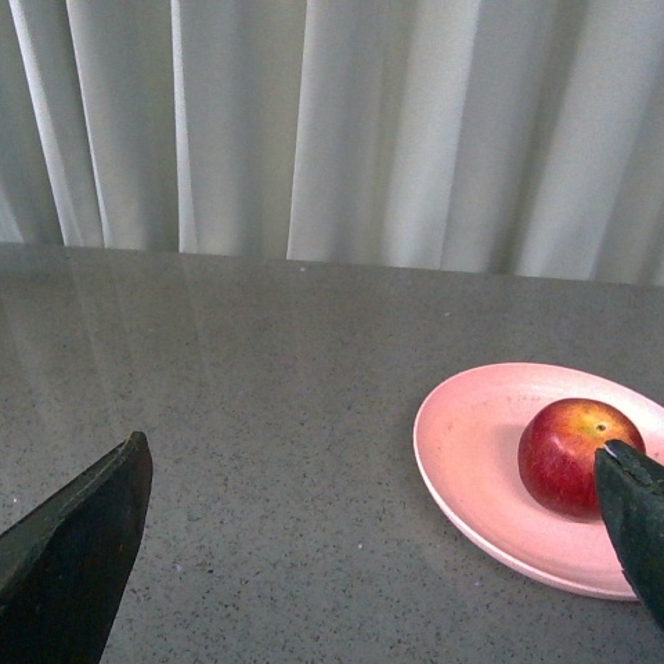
forward distance from the gripper tips along the gripper's pointing direction to the apple at 562,436 (cm)	20.3
the plate at 473,418 z distance from camera (cm)	46.5
side offset from the jaws to the apple at 562,436 (cm; positive means left)	-15.2
the plate at 473,418 left-right relation to gripper	right
